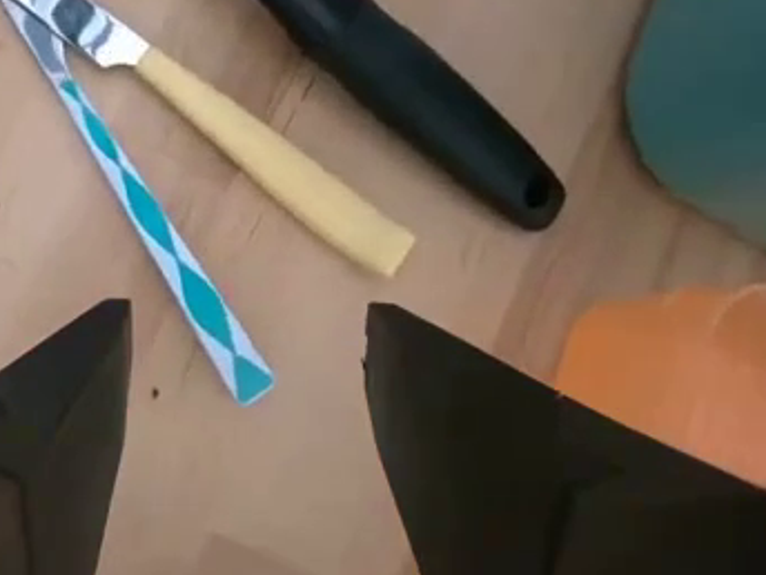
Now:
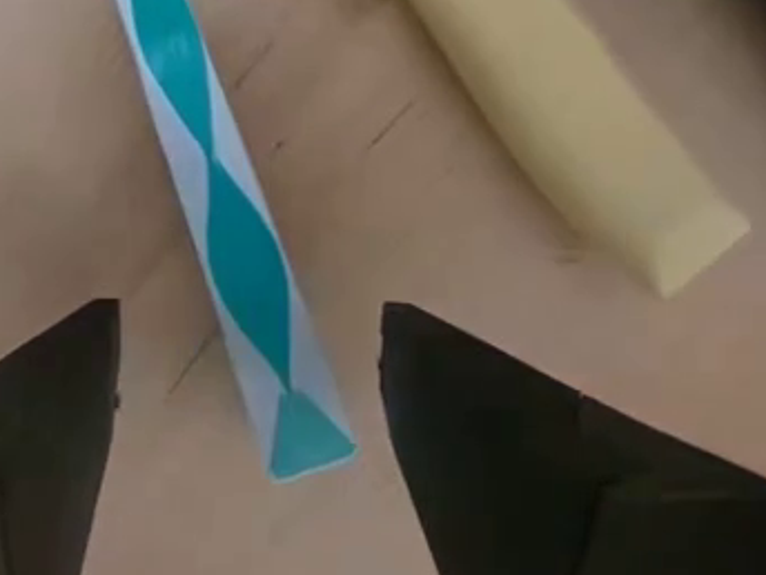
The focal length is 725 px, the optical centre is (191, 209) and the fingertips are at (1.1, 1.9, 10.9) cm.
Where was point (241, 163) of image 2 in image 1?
[192, 261]
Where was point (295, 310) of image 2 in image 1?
[230, 320]
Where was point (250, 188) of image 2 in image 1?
[198, 270]
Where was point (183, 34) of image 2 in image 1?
[155, 211]
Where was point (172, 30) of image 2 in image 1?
[150, 210]
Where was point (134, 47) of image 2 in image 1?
[133, 220]
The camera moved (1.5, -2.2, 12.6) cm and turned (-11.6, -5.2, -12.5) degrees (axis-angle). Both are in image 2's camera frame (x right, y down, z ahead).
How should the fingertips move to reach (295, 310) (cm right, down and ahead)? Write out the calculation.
Same point in image 1: (230, 320)
Lens distortion: small
With the camera's turn undone = (230, 320) rotated by (11.6, 5.2, 12.5) degrees = (286, 187)
Parallax in y = 187 - 310 = -123 px
Pixels from centre = 187 - 209 = -22 px
Depth = (focal length * move down - pixels from centre * move ahead) / parallax = (725 * (-2.2) - (-22) * 12.6) / (-123) = (-1595 - (-277.2)) / (-123) = -1317.8 / (-123) = 10.7 cm
Right of the camera = (x - centre x) * depth / focal length = (295 - 191) * 10.7 / 725 = 1.5 cm
Down from the camera = (y - centre y) * depth / focal length = (310 - 209) * 10.7 / 725 = 1.5 cm
From the fingertips = (right, down, depth) - fingertips = (1.5, 1.5, 10.7) - (1.1, 1.9, 10.9) = (0.4, -0.4, -0.2) cm
Between the fingers? yes
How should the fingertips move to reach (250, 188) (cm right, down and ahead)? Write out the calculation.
Same point in image 1: (198, 270)
Lens distortion: small
With the camera's turn undone = (198, 270) rotated by (11.6, 5.2, 12.5) degrees = (266, 131)
Parallax in y = 131 - 188 = -57 px
Pixels from centre = 131 - 209 = -78 px
Depth = (focal length * move down - pixels from centre * move ahead) / parallax = (725 * (-2.2) - (-78) * 12.6) / (-57) = (-1595 - (-982.8)) / (-57) = -612.2 / (-57) = 10.7 cm
Right of the camera = (x - centre x) * depth / focal length = (250 - 191) * 10.7 / 725 = 0.9 cm
Down from the camera = (y - centre y) * depth / focal length = (188 - 209) * 10.7 / 725 = -0.3 cm
From the fingertips = (right, down, depth) - fingertips = (0.9, -0.3, 10.7) - (1.1, 1.9, 10.9) = (-0.2, -2.2, -0.2) cm
Between the fingers? no
